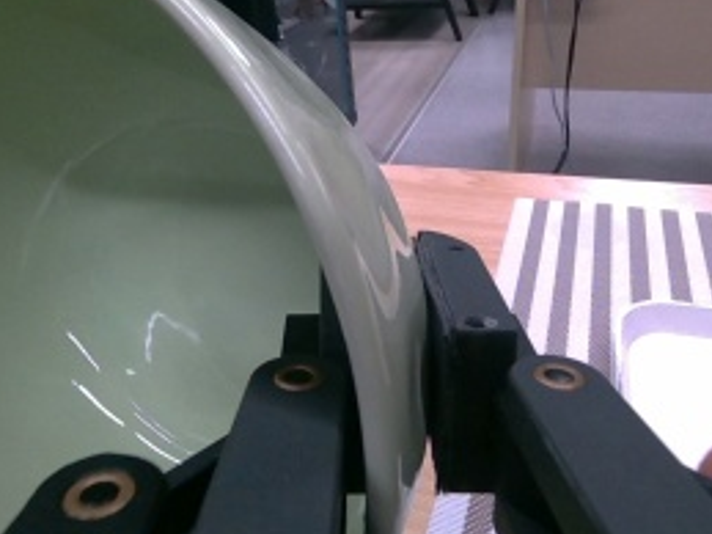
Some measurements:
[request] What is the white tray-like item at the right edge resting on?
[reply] It is resting on a striped mat.
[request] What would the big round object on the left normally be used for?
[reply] Holding or serving food
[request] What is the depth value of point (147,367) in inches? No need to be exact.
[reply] 5
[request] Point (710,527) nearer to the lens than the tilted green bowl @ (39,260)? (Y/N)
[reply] Y
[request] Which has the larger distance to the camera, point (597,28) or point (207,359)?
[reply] point (597,28)
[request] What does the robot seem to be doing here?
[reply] Gripping a bowl by its rim
